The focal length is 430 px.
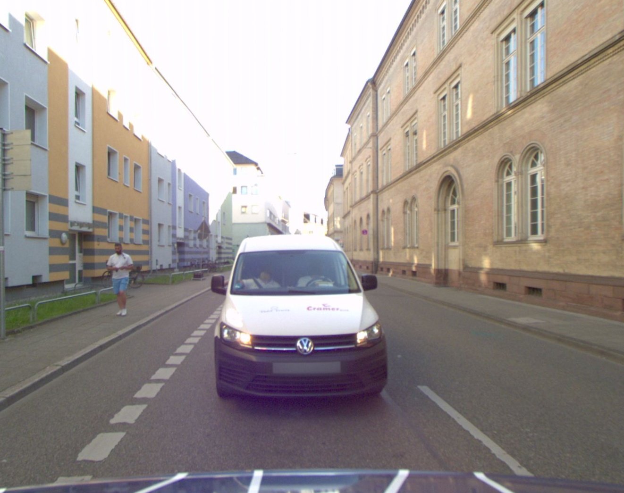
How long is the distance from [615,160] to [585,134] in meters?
1.21

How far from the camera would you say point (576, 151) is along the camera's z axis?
1118 centimetres

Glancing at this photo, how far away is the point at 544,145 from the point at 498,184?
99.9 inches

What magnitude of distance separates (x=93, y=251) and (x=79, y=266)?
0.76 metres

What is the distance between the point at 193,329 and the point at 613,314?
29.2 ft

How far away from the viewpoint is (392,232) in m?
28.2

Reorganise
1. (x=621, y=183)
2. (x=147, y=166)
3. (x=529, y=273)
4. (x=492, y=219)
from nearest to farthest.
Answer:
(x=621, y=183) < (x=529, y=273) < (x=492, y=219) < (x=147, y=166)

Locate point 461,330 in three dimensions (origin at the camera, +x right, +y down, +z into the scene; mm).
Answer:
(3171, 1841, 9840)

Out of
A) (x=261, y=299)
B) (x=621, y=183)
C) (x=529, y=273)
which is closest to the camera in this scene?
(x=261, y=299)

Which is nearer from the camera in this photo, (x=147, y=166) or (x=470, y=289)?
(x=470, y=289)

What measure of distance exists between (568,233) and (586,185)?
50.3 inches

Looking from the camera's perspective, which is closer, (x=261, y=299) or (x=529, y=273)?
(x=261, y=299)

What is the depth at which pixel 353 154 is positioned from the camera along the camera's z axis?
41.2 meters

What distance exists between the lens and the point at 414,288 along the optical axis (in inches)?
772

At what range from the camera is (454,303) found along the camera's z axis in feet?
46.5

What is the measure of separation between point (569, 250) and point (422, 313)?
149 inches

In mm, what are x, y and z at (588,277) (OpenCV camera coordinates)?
(6189, 730, 10707)

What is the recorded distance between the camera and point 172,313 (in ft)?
37.9

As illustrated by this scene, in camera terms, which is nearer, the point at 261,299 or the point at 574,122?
the point at 261,299

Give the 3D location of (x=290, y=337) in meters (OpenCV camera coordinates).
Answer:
(-0.23, 0.85, 3.97)

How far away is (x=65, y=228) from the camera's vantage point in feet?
44.9

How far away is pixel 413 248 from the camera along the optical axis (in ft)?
77.9

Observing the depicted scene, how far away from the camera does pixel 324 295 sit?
5065 mm
